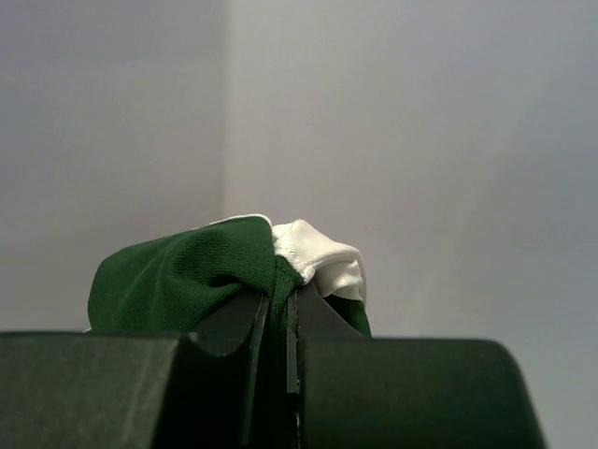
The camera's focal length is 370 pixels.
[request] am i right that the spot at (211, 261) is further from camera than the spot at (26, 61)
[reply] no
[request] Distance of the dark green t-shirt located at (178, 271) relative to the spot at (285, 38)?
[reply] 0.250 meters
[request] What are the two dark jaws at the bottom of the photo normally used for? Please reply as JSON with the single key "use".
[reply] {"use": "gripping and holding objects"}
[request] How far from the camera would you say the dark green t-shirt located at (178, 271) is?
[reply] 0.103 meters
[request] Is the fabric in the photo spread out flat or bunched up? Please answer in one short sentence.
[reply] The fabric is bunched up.
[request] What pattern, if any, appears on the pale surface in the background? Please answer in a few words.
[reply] Plain, with no printed pattern
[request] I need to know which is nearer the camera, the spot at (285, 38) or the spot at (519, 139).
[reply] the spot at (519, 139)
